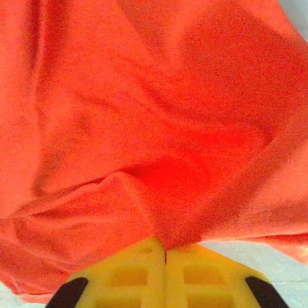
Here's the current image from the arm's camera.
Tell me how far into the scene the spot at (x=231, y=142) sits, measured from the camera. 5.0 in
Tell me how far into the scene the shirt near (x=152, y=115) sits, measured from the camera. 5.5 in
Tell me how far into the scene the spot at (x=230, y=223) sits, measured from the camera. 3.7 in
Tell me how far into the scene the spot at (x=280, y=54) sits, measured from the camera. 4.2 in
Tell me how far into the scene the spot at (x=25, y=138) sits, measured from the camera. 6.9 in
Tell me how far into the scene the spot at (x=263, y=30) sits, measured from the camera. 4.1 in
